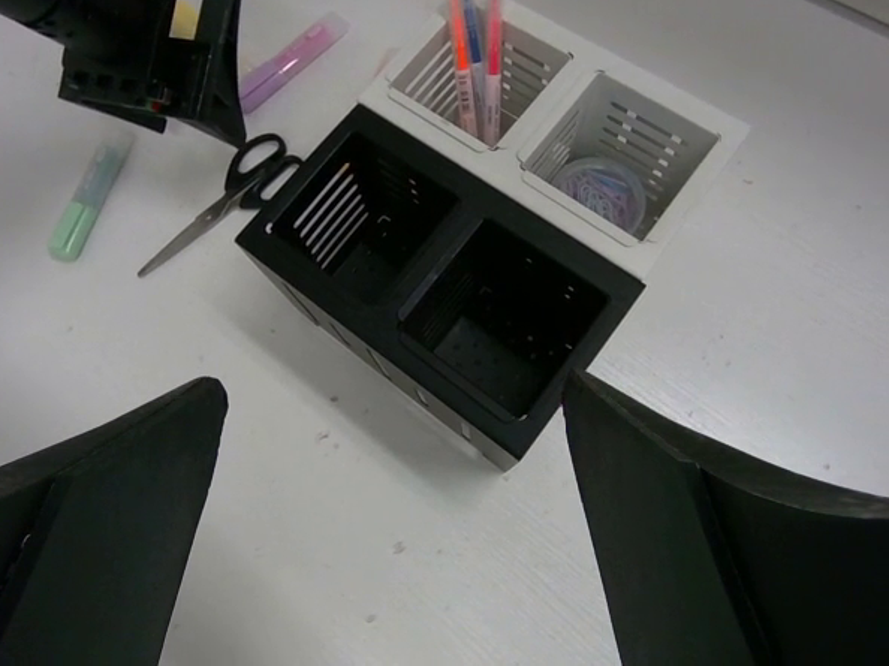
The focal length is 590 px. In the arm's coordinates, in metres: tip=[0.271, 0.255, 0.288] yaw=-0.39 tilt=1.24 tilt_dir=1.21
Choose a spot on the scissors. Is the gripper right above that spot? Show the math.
Scissors: at (246, 186)
Going straight down, the gripper lands at: (444, 480)
Offset right in the picture ≈ -0.150 m
Offset up in the picture ≈ 0.227 m
Picture right, in the arm's axes = (cos(yaw), sin(yaw)) = (cos(-0.39), sin(-0.39)) = (0.925, -0.380)
Picture up, in the arm's axes = (-sin(yaw), cos(yaw)) = (0.380, 0.925)
Move = offset right × picture right + offset up × picture up = -0.150 × (0.925, -0.380) + 0.227 × (0.380, 0.925) = (-0.052, 0.267) m
Goal = tip + move = (0.271, 0.255) + (-0.052, 0.267) = (0.219, 0.522) m
Distance to move = √((-0.052)² + 0.267²) = 0.272 m
Lined up (within 0.02 m)? 0.272 ≥ 0.02, so no
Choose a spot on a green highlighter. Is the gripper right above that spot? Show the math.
Green highlighter: at (78, 217)
Going straight down, the gripper lands at: (444, 480)
Offset right in the picture ≈ -0.284 m
Offset up in the picture ≈ 0.205 m
Picture right, in the arm's axes = (cos(yaw), sin(yaw)) = (cos(-0.39), sin(-0.39)) = (0.925, -0.380)
Picture up, in the arm's axes = (-sin(yaw), cos(yaw)) = (0.380, 0.925)
Move = offset right × picture right + offset up × picture up = -0.284 × (0.925, -0.380) + 0.205 × (0.380, 0.925) = (-0.185, 0.298) m
Goal = tip + move = (0.271, 0.255) + (-0.185, 0.298) = (0.086, 0.553) m
Distance to move = √((-0.185)² + 0.298²) = 0.351 m
Lined up (within 0.02 m)? 0.351 ≥ 0.02, so no
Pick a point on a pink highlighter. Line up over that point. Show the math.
Pink highlighter: at (279, 71)
Going straight down, the gripper lands at: (444, 480)
Offset right in the picture ≈ -0.126 m
Offset up in the picture ≈ 0.329 m
Picture right, in the arm's axes = (cos(yaw), sin(yaw)) = (cos(-0.39), sin(-0.39)) = (0.925, -0.380)
Picture up, in the arm's axes = (-sin(yaw), cos(yaw)) = (0.380, 0.925)
Move = offset right × picture right + offset up × picture up = -0.126 × (0.925, -0.380) + 0.329 × (0.380, 0.925) = (0.008, 0.352) m
Goal = tip + move = (0.271, 0.255) + (0.008, 0.352) = (0.279, 0.607) m
Distance to move = √(0.008² + 0.352²) = 0.352 m
Lined up before the move (within 0.02 m)? 0.352 ≥ 0.02, so no
